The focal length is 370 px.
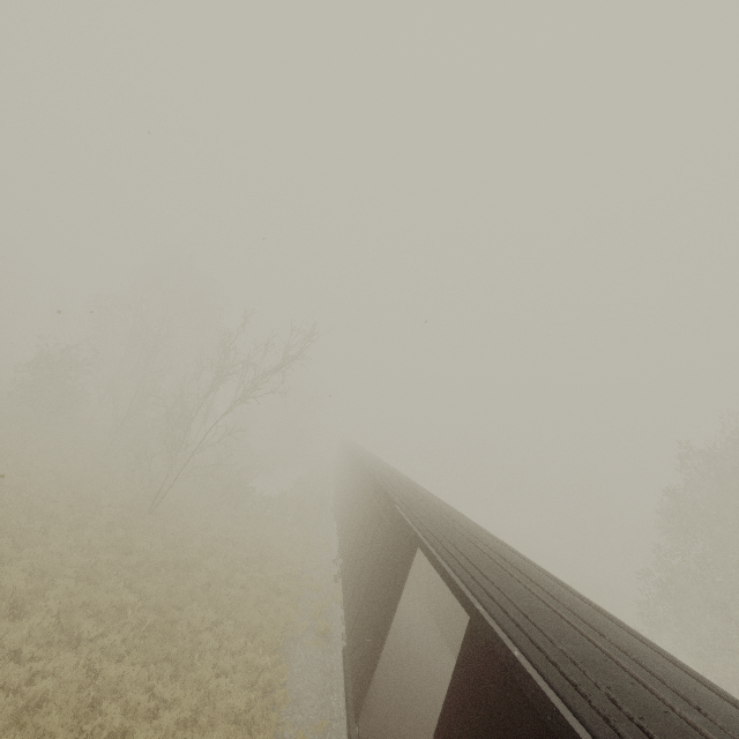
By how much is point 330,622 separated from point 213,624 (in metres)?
3.57

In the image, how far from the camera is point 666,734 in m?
2.70

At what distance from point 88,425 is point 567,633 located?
30437mm

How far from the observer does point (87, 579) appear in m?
10.2

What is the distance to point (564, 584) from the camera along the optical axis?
6.54 meters

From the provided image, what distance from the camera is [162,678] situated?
823cm

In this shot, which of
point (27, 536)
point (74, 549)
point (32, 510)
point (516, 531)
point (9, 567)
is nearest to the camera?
point (9, 567)

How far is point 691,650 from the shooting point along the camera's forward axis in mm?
19469

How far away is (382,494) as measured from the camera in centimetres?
1220

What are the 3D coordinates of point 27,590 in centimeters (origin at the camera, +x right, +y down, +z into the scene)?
(-839, 542, 905)

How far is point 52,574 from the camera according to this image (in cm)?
956

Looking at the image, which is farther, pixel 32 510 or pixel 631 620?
pixel 631 620

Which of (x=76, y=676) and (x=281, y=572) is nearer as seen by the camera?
(x=76, y=676)

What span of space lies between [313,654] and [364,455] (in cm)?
1569

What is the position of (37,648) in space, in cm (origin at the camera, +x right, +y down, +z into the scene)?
(-695, 583, 773)

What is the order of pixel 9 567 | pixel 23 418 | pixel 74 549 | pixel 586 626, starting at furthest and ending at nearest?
pixel 23 418 > pixel 74 549 > pixel 9 567 > pixel 586 626

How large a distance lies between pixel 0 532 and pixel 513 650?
14328mm

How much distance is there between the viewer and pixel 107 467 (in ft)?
61.4

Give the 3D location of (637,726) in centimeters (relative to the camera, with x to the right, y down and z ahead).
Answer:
(198, 263, 272)

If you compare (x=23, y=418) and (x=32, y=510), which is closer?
(x=32, y=510)
